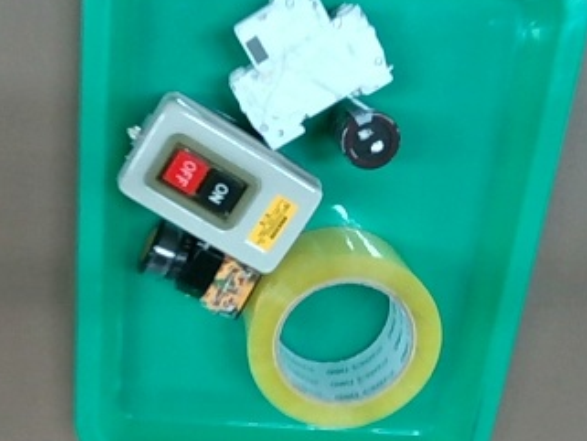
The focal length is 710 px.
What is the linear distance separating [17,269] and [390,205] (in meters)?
0.230

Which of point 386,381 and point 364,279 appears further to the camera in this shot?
point 386,381

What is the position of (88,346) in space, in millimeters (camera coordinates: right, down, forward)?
(-121, 75, 407)

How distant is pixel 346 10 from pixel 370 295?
0.582 feet

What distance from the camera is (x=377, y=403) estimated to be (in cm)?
42.5

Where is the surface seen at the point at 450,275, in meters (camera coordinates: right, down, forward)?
(0.096, 0.034, 0.455)

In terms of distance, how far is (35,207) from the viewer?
40.7cm

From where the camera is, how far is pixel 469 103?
1.389 ft

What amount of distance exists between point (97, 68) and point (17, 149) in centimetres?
7.6

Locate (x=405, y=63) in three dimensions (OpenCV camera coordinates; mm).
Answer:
(61, -88, 411)

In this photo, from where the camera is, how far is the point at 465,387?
1.526 feet

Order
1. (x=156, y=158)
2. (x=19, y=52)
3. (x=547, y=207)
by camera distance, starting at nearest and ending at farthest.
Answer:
(x=156, y=158), (x=19, y=52), (x=547, y=207)

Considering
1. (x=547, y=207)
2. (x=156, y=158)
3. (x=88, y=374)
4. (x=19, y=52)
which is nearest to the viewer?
(x=156, y=158)

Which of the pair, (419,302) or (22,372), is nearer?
(419,302)

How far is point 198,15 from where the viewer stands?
1.262ft

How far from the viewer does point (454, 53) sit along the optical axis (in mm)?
413

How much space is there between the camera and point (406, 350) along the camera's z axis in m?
0.423

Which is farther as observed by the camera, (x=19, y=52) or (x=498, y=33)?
(x=498, y=33)

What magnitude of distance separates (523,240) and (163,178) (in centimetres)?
21.2

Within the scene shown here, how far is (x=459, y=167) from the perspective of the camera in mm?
435

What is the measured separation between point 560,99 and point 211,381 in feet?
0.865

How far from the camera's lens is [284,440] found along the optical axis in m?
0.468
